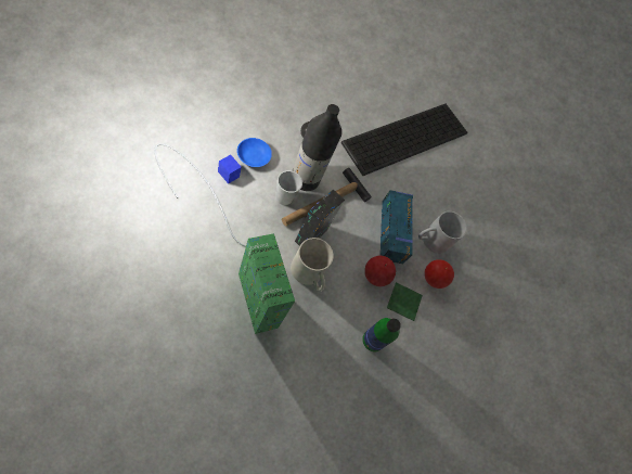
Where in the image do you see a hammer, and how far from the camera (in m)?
(343, 191), 1.454 m

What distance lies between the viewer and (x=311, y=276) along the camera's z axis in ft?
4.184

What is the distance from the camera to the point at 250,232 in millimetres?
1358

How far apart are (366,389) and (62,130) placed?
105.2 cm

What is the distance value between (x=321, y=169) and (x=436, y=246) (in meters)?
0.395

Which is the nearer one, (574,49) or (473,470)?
(473,470)

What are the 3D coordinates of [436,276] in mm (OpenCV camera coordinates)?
(323, 105, 1362)

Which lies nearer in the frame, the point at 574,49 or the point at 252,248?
the point at 252,248

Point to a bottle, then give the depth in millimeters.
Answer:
(382, 334), 1200 millimeters

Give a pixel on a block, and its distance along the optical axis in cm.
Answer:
[229, 168], 136.5 cm

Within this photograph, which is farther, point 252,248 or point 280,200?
point 280,200

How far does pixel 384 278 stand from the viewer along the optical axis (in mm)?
1320

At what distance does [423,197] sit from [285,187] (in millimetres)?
431

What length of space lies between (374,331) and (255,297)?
30.1 centimetres

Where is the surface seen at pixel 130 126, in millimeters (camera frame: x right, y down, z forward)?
(-519, -310, 1411)

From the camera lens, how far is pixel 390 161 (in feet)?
5.111

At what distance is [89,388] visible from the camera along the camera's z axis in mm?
1105

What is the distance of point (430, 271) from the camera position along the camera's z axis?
4.501 feet

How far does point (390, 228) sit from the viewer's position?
1.390 meters

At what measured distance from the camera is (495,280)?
147.7 cm
